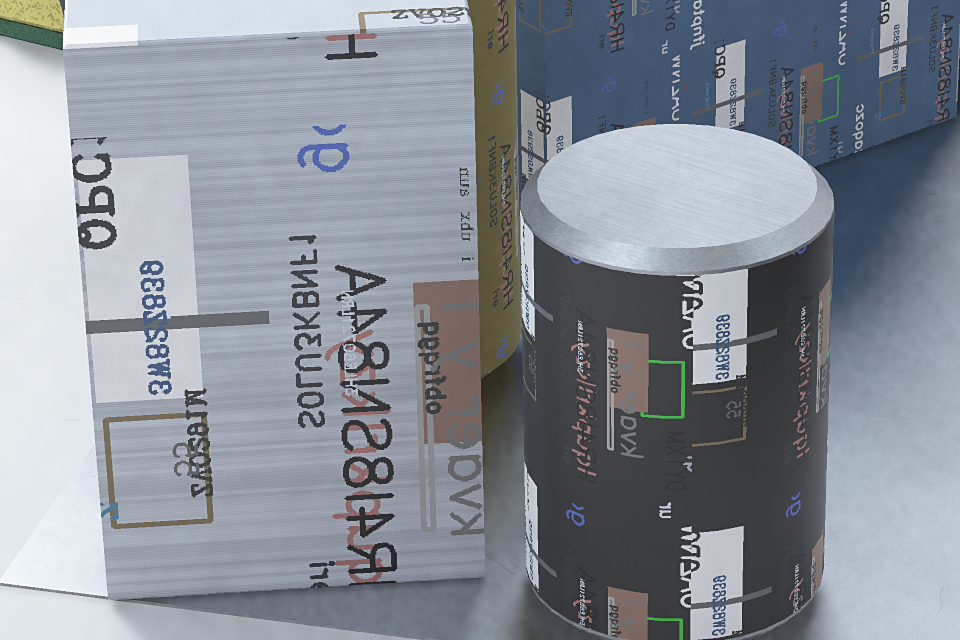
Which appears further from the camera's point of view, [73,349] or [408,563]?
[73,349]

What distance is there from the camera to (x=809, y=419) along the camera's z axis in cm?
86.0

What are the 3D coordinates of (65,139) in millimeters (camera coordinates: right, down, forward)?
(-130, -57, 1139)

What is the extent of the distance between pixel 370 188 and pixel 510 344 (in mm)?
150

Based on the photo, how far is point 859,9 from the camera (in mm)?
1094

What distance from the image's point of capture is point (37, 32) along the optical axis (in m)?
1.20

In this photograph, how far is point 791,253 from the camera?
32.73 inches

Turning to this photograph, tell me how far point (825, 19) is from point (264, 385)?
0.28 metres

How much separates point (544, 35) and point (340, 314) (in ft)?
0.60

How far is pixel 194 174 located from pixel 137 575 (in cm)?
11.1

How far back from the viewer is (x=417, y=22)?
2.746 ft

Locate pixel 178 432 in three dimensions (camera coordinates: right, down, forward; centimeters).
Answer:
(-7.3, 2.7, 88.0)

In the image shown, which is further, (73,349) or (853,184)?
(853,184)

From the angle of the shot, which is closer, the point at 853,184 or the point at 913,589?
the point at 913,589

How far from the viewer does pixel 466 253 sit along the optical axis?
0.86 meters

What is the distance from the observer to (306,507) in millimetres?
893

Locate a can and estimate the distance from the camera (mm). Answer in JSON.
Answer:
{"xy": [676, 382], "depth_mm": 836}

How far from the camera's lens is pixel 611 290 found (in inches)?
32.65
